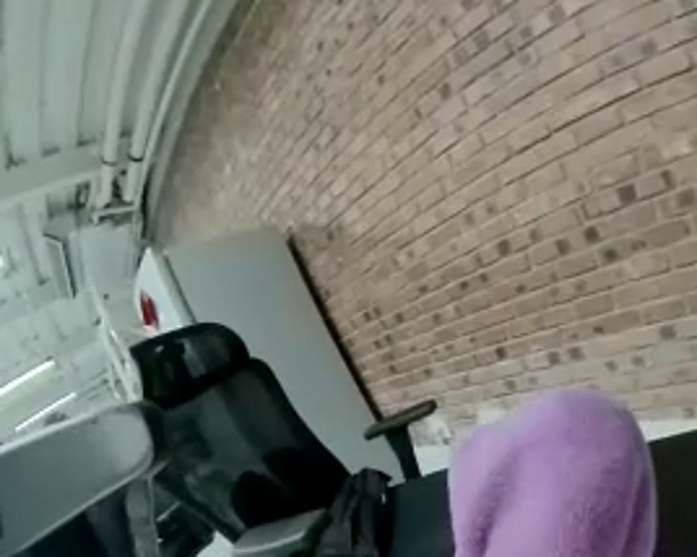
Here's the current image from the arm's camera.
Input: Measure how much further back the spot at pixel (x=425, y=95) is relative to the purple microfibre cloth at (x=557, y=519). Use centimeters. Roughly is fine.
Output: 108 cm farther.
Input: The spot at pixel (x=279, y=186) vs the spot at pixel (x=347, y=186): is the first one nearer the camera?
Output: no
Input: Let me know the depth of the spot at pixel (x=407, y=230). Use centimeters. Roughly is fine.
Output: About 132 cm from the camera.
